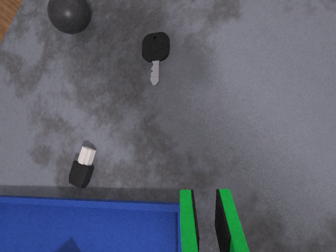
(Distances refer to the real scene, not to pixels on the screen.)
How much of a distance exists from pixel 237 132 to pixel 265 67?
5.4 centimetres

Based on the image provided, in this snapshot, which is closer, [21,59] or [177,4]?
[177,4]

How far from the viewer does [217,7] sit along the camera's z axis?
0.791 ft

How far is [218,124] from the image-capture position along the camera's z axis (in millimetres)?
229

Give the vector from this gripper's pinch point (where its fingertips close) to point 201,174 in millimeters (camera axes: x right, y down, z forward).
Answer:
(15, 12, 137)

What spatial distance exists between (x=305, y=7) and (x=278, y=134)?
9.6cm

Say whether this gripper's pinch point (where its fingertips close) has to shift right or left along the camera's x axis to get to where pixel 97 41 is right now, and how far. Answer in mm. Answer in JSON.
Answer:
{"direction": "left", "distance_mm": 81}

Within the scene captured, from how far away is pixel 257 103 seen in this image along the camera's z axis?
219 millimetres

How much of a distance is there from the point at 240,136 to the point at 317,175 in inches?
2.31

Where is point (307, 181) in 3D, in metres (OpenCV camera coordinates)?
(0.097, 0.038, 0.200)

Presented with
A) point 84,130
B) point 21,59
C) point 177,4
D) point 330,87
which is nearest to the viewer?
point 330,87

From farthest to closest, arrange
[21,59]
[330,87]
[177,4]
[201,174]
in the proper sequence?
[21,59] → [177,4] → [201,174] → [330,87]

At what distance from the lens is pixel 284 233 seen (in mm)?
202

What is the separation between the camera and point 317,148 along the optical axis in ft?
0.657

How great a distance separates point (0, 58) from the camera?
338 millimetres

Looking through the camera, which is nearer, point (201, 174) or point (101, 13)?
point (201, 174)

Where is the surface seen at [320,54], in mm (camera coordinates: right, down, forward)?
(109, -51, 207)

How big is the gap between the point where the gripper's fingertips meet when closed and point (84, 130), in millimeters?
209

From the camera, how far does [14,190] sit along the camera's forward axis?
0.305 m

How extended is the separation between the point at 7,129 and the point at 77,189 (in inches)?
4.56

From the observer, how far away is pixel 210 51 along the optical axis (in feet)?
0.784

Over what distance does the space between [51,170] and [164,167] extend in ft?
0.406

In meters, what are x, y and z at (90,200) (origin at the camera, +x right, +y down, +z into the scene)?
(-0.069, 0.066, 0.256)

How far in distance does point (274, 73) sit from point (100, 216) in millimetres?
189

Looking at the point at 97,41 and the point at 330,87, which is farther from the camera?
the point at 97,41

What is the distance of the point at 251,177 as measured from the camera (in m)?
0.215
